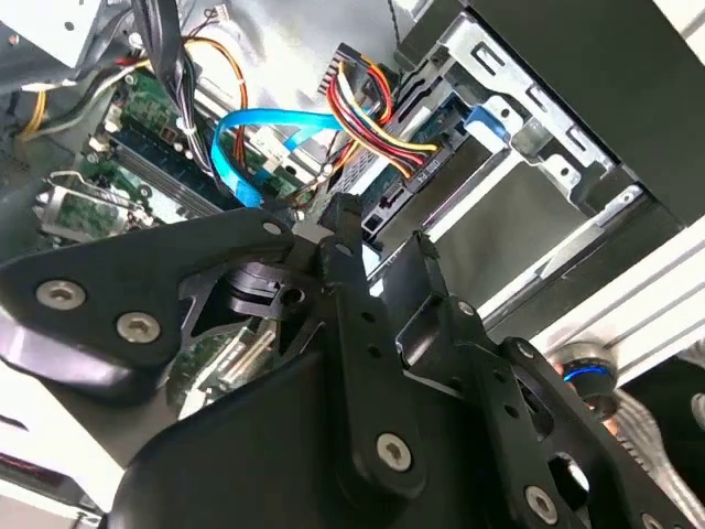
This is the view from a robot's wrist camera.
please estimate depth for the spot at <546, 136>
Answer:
Its depth is about 17.7 centimeters.
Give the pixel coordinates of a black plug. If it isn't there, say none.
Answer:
<424, 170>
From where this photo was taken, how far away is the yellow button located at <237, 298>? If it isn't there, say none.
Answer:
none
